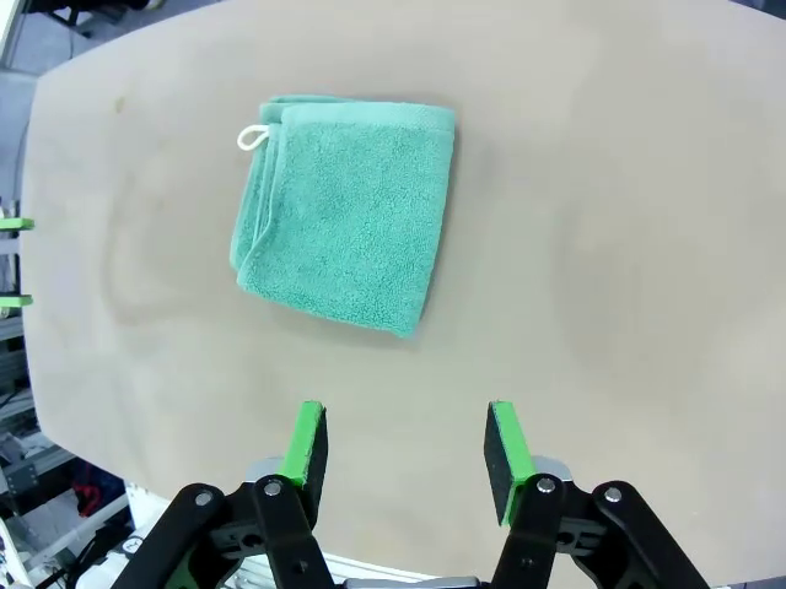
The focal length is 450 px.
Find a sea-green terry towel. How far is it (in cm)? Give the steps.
Position in the image: (337, 236)
Endpoints: (318, 314), (366, 102)
Apparent size = √((366 − 318)² + (314 − 102)²) = 217 px
Physical size ≈ 17.9 cm
Depth = focal length × physical size / apparent size = 450 × 17.9 / 217 = 37.1 cm
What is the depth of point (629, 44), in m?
0.29
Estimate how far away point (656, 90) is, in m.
0.29
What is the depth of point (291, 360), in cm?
41.2
